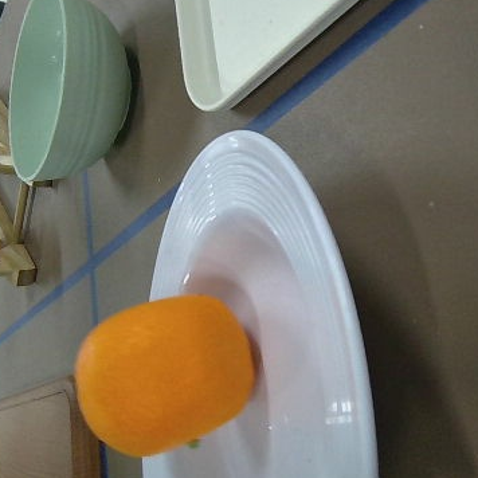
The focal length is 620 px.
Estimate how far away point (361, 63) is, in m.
0.24
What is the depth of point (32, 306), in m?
0.59
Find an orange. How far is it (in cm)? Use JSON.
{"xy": [165, 367], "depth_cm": 23.4}
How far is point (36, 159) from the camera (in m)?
0.45
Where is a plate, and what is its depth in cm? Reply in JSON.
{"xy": [246, 239], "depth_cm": 24.1}
